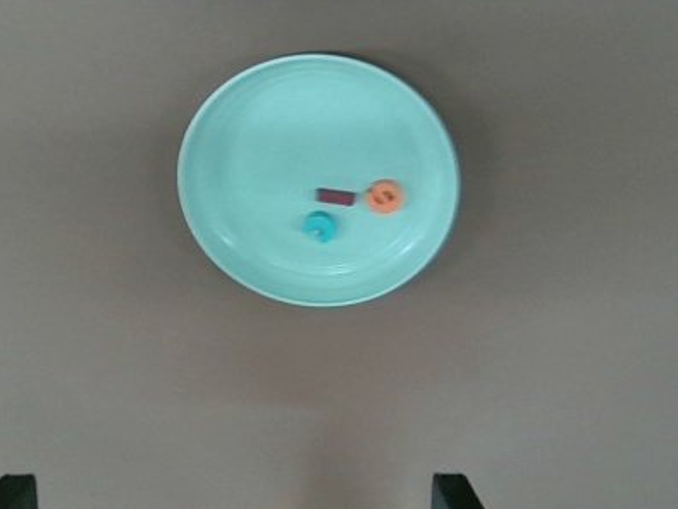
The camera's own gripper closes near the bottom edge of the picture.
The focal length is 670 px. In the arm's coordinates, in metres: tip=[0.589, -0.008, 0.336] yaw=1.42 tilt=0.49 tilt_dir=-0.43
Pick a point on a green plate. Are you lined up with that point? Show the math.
Green plate: pixel (258, 145)
Spot straight below the gripper: (330, 69)
Offset right in the image ≈ -0.052 m
Offset up in the image ≈ -0.060 m
Image right, in the arm's axes = (cos(yaw), sin(yaw)) = (cos(1.42), sin(1.42)) = (0.150, 0.989)
Image up, in the arm's axes = (-sin(yaw), cos(yaw)) = (-0.989, 0.150)
Move = offset right × image right + offset up × image up = -0.052 × (0.150, 0.989) + (-0.060) × (-0.989, 0.150) = (0.052, -0.060) m
Goal = tip + move = (0.589, -0.008) + (0.052, -0.060) = (0.641, -0.068) m
Distance to move = √(0.052² + (-0.060)²) = 0.079 m
Lined up (within 0.02 m)? 0.079 ≥ 0.02, so no
